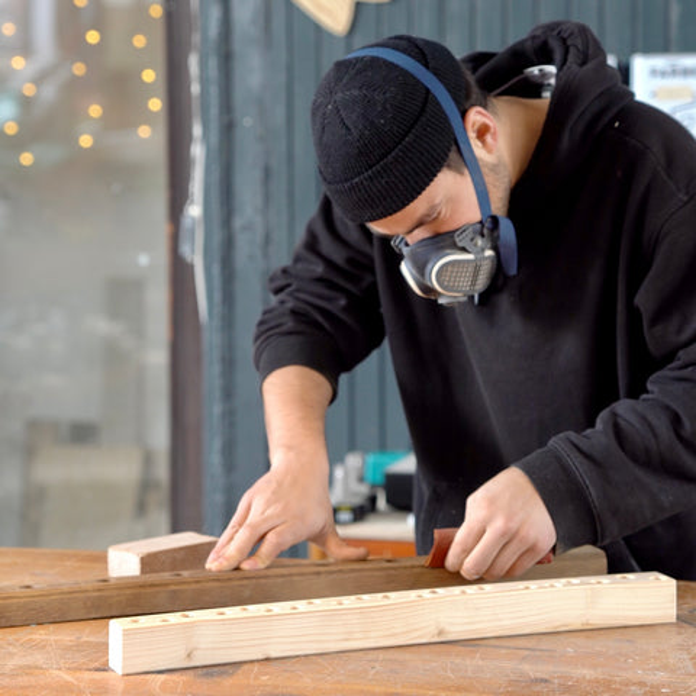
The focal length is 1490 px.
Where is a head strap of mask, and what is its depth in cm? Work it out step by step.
Location: (464, 148)
Edge pixels: (392, 50), (516, 270)
Apparent size = √((516 − 392)² + (270 − 50)²) = 253 px
Actual size ≈ 27.0 cm
Depth = focal length × actual size / apparent size = 1490 × 27.0 / 253 = 159.0 cm
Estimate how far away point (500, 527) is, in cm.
148.3
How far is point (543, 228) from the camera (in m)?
1.71
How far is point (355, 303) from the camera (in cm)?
190.8
